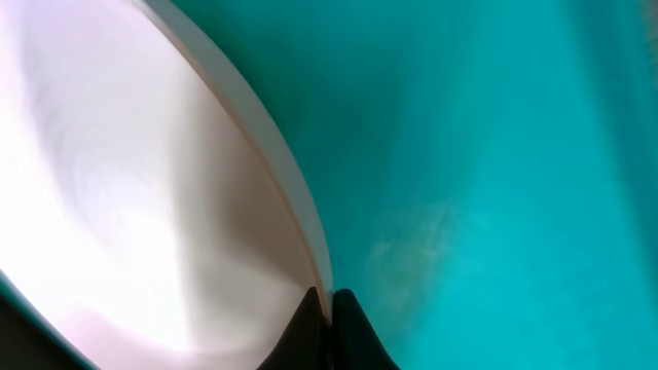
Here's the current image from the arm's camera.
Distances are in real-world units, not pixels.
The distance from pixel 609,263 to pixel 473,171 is 9.6 cm.
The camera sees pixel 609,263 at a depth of 18.1 cm.
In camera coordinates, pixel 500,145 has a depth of 16.2 cm.
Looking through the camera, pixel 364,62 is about 15.2 cm away.
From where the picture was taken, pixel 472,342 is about 20.2 cm away.
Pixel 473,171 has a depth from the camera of 16.7 cm.
